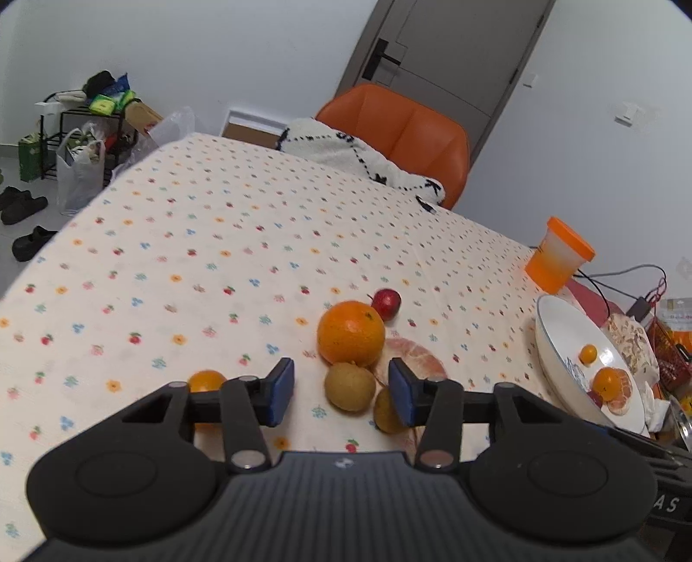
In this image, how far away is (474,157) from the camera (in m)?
1.658

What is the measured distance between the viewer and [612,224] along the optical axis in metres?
0.808

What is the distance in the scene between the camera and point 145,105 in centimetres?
116.2

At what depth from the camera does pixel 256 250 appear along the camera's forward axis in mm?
248

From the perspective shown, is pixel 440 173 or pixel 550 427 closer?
pixel 550 427

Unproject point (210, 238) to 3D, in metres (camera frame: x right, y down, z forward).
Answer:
(-0.104, -0.040, 0.236)

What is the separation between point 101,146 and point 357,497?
5.423 feet

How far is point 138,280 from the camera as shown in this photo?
17.6 cm

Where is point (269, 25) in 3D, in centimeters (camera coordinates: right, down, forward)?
(-35.5, -125.5, 111.8)

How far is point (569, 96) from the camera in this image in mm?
987

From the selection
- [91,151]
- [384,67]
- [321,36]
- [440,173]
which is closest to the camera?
[440,173]

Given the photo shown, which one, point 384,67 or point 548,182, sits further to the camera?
point 384,67

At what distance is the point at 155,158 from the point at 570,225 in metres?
1.297

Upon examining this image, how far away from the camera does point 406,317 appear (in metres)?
0.257

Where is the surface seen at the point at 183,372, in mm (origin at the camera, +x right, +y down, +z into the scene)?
(-83, 43, 148)

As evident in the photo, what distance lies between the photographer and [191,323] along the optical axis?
17.3cm

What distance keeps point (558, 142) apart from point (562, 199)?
0.936ft

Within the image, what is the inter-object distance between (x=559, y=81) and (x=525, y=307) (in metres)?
1.457

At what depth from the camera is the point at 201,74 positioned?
122.2 cm

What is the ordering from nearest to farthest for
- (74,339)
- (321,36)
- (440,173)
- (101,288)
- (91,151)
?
(74,339) → (101,288) → (440,173) → (91,151) → (321,36)

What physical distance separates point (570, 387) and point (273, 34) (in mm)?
1688

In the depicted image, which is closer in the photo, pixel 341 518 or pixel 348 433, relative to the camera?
pixel 341 518

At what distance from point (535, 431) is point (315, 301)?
182mm
